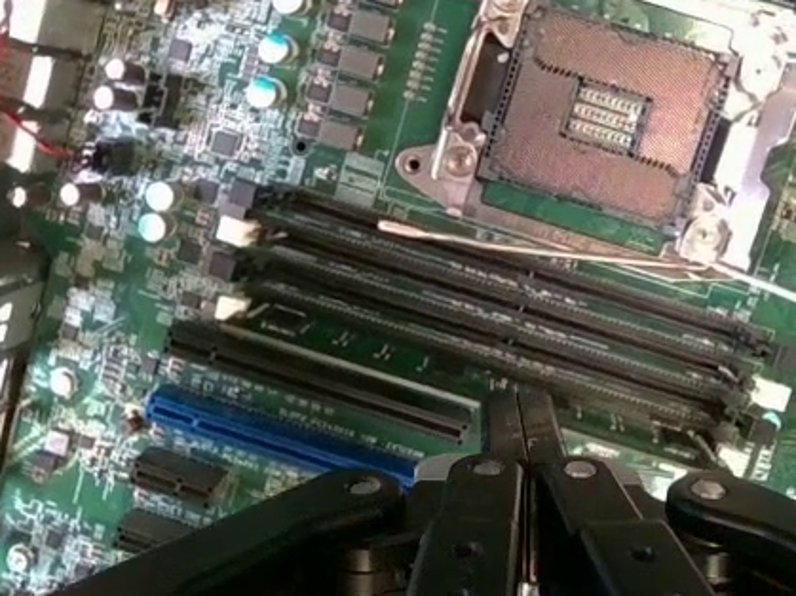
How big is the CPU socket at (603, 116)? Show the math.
True size ≈ 5.9 cm
Edge pixels: (504, 82), (707, 152)
Size in pixels = √((707 − 504)² + (152 − 82)²) = 215 px
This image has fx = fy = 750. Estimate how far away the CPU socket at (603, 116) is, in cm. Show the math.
Distance = focal length × true size / size in pixels = 750 × 5.9 / 215 = 20.6 cm
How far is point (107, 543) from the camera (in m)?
0.228
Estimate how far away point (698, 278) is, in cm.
20.8
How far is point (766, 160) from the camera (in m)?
0.196
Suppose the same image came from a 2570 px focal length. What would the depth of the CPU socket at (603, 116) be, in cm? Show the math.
Distance = focal length × true size / size in pixels = 2570 × 5.9 / 215 = 70.5 cm
